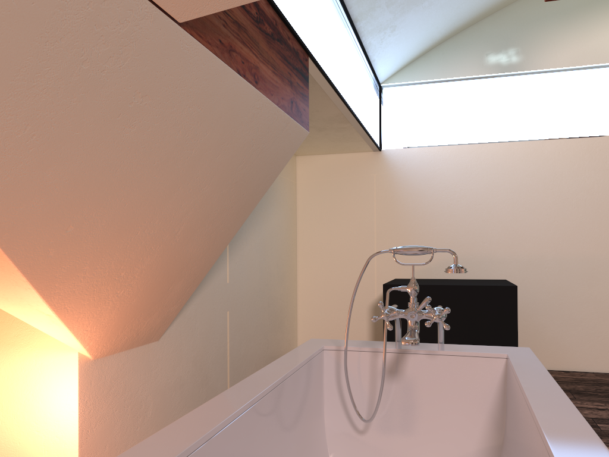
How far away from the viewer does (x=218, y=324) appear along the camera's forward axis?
3.34m

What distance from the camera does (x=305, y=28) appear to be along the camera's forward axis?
258cm

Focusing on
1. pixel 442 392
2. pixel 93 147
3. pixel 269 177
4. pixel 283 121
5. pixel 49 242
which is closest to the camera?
pixel 93 147

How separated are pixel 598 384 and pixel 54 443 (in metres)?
3.68

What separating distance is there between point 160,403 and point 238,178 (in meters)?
1.29

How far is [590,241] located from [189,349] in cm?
333

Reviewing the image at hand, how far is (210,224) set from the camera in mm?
2223

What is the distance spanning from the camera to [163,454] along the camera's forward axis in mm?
903

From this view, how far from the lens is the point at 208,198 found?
2.04 m

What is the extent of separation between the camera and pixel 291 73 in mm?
2204

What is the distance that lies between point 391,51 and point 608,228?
7.45ft

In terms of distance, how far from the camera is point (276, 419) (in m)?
1.39

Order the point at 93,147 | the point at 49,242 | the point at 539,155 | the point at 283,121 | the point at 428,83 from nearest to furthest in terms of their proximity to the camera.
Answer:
1. the point at 93,147
2. the point at 49,242
3. the point at 283,121
4. the point at 539,155
5. the point at 428,83

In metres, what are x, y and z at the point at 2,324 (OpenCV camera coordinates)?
(-1.26, 0.31, 2.20)

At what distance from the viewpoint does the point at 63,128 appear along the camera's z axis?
121cm

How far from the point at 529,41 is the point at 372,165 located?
1.67 m

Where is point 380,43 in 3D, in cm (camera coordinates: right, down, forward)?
(59, -159, 407)

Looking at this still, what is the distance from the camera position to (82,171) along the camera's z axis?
53.3 inches

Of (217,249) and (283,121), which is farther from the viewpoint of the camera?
(217,249)

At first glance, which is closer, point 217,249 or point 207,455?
point 207,455

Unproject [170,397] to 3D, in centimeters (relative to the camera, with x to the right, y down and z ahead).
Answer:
(-71, 78, 279)

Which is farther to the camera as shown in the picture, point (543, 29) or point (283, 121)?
point (543, 29)

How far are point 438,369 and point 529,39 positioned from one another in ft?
12.4
